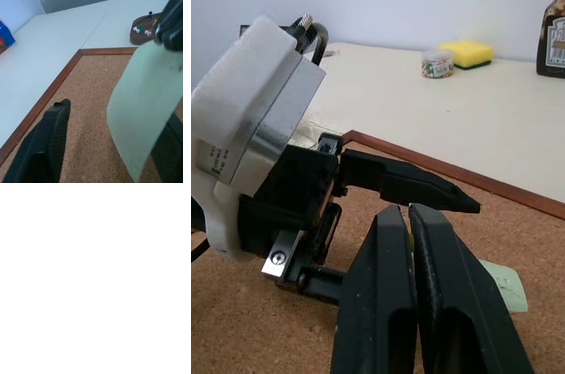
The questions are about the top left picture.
shallower of the spot at (x=141, y=33) and the spot at (x=108, y=9): the spot at (x=141, y=33)
nearest to cam (the spot at (x=42, y=84)|the spot at (x=101, y=152)): the spot at (x=101, y=152)
the spot at (x=100, y=139) camera depth: 5.9 in
